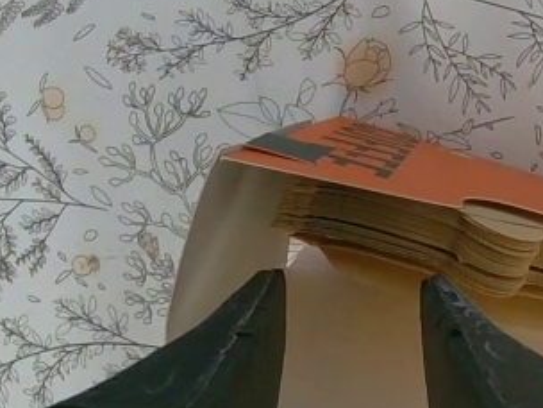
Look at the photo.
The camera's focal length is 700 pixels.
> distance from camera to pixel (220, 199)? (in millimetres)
Pixel (220, 199) sits about 155 millimetres away.
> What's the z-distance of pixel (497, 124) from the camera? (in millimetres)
It's about 244 millimetres away.
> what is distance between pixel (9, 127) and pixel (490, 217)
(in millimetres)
~219 millimetres
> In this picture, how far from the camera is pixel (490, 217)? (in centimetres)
It's about 15.1 centimetres away.
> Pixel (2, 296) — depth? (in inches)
About 12.4 inches.
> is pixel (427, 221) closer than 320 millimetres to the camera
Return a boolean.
True
